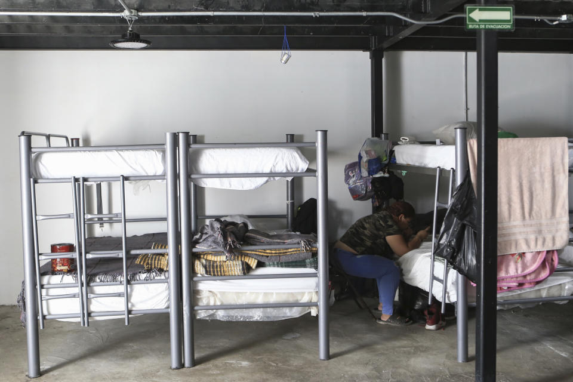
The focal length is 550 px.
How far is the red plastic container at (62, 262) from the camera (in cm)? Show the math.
Endpoints: (62, 243), (62, 272)
True span ~ 20.6 cm
Apparent span = 272 - 243 = 29 px
Depth = focal length * true span / apparent span = 550 * 20.6 / 29 = 390.7 cm
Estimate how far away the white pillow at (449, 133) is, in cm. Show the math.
Endpoints: (434, 136), (476, 124)
True span ~ 37.6 cm
Apparent span = sqrt((476 - 434)**2 + (136 - 124)**2) = 44 px
Depth = focal length * true span / apparent span = 550 * 37.6 / 44 = 470.0 cm
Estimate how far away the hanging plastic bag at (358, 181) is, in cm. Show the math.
Endpoints: (349, 162), (366, 200)
True span ~ 39.9 cm
Apparent span = sqrt((366 - 349)**2 + (200 - 162)**2) = 42 px
Depth = focal length * true span / apparent span = 550 * 39.9 / 42 = 522.5 cm
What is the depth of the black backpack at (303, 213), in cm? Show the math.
Endpoints: (309, 198), (309, 234)
True span ~ 35.5 cm
Apparent span = 234 - 198 = 36 px
Depth = focal length * true span / apparent span = 550 * 35.5 / 36 = 542.4 cm
